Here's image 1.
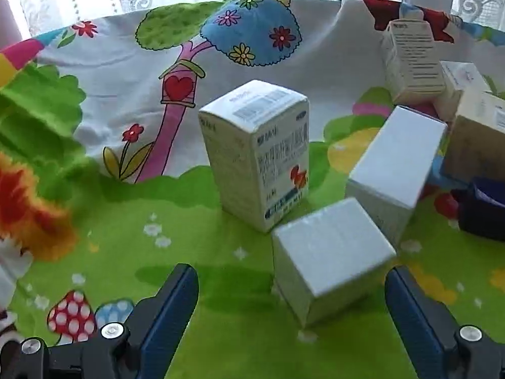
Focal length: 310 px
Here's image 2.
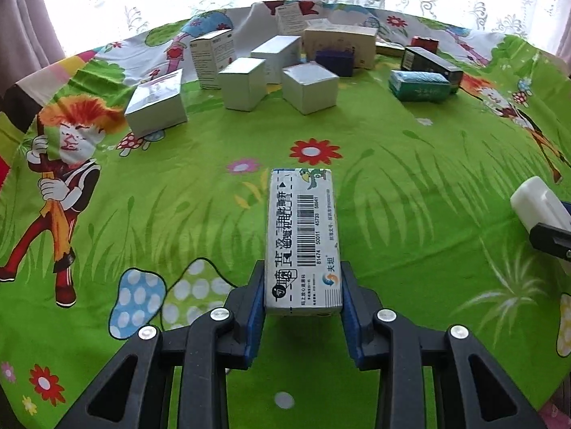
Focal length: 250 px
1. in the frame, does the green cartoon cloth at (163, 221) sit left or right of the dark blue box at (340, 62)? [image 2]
Left
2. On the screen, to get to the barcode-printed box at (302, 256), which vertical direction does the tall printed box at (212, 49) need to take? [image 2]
Down
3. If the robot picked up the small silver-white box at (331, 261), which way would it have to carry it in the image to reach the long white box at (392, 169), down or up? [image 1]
Up
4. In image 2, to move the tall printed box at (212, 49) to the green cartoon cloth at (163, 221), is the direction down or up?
Down
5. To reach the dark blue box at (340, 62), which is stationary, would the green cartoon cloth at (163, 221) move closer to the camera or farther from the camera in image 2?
Farther
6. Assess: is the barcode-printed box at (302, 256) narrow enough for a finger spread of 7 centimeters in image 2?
Yes
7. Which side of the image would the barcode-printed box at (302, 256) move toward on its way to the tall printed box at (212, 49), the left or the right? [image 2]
Left
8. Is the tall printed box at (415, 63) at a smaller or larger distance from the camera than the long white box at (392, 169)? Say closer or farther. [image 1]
Farther
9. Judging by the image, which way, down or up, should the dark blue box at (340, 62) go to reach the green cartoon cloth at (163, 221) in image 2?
Down
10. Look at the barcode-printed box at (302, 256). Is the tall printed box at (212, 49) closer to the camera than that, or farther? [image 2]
Farther
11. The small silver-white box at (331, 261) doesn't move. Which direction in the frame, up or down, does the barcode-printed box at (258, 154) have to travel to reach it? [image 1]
Down
